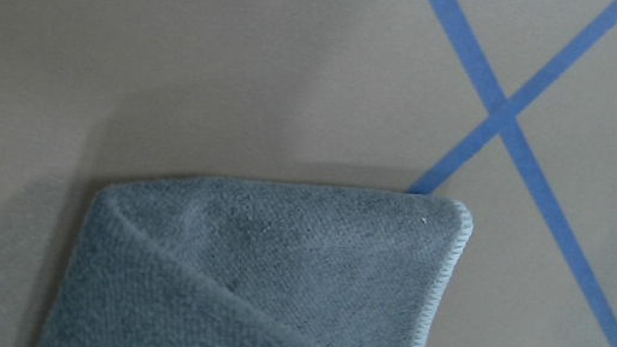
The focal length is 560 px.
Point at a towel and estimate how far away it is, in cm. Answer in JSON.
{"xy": [209, 288], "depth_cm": 16.9}
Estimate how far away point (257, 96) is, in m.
0.194
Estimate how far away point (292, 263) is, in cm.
20.4
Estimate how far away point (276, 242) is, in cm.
20.1
